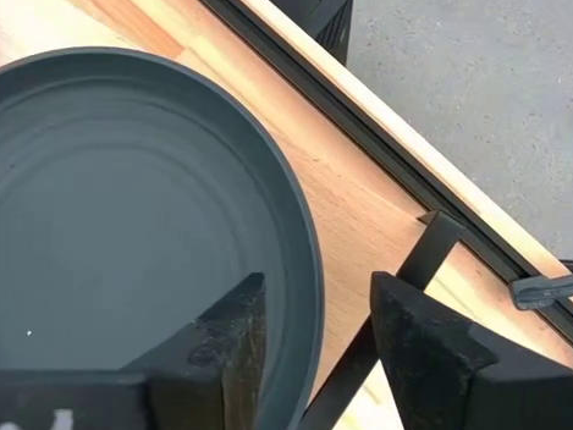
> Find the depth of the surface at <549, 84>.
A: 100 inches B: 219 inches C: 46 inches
C
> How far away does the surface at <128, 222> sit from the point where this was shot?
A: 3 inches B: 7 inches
B
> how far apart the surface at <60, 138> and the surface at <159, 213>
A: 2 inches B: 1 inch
A
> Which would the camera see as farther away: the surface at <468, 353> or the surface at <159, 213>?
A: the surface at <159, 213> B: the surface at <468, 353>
A
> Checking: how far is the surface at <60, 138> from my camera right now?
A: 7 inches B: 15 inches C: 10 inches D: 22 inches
A
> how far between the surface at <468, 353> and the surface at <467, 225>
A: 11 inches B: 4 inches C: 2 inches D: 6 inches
A
